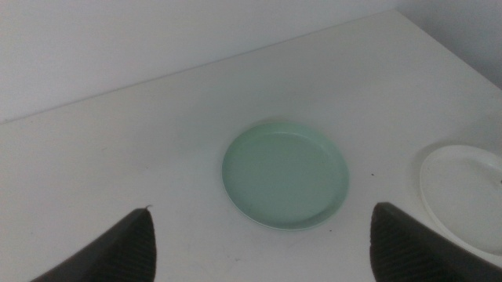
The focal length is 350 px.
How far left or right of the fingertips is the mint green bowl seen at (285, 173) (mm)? Close to 48 millimeters to the right.
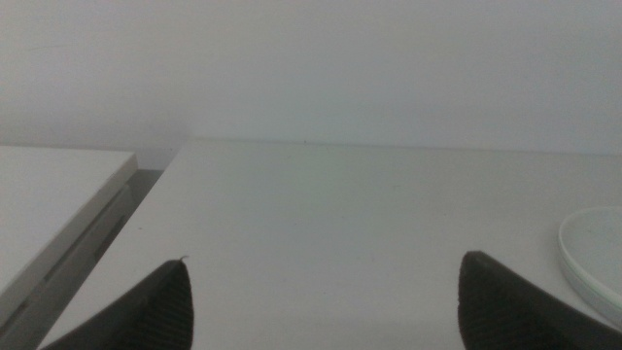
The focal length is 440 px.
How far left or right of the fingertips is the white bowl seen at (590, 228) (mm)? Close to 280 millimeters to the right.
